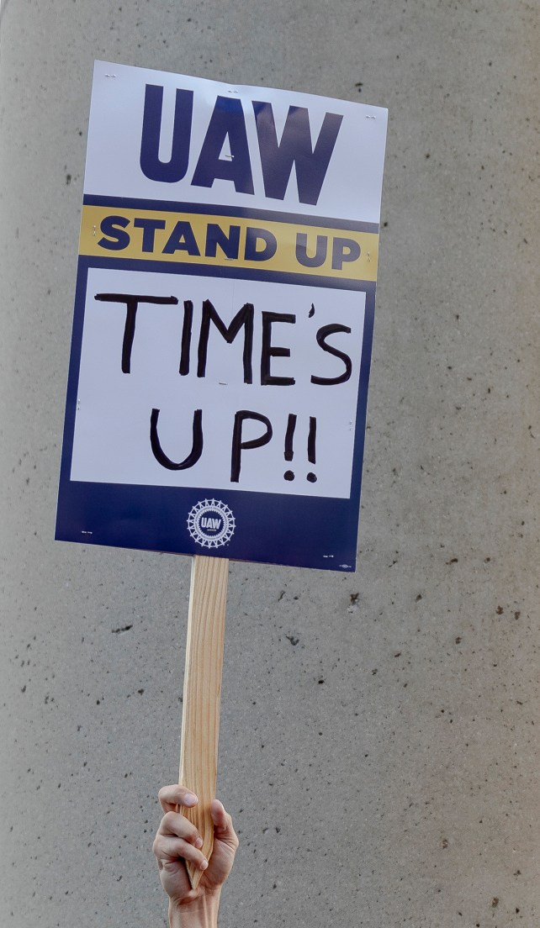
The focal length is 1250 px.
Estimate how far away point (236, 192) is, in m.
1.485
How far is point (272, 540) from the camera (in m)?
1.471
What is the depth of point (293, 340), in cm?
148.2
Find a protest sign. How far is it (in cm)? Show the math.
Position in the image: (223, 346)
Edge pixels: (195, 881), (228, 85)
Size in the image = sqrt((228 - 195)**2 + (881 - 85)**2) = 797 px
True size ~ 93.9 cm
Depth = focal length * true size / size in the image = 1250 * 93.9 / 797 = 147.3 cm
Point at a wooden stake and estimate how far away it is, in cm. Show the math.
Position in the image: (203, 694)
Edge pixels: (195, 886), (209, 558)
Size in the image = sqrt((209 - 195)**2 + (886 - 558)**2) = 328 px
True size ~ 37.2 cm
Depth = focal length * true size / size in the image = 1250 * 37.2 / 328 = 141.8 cm
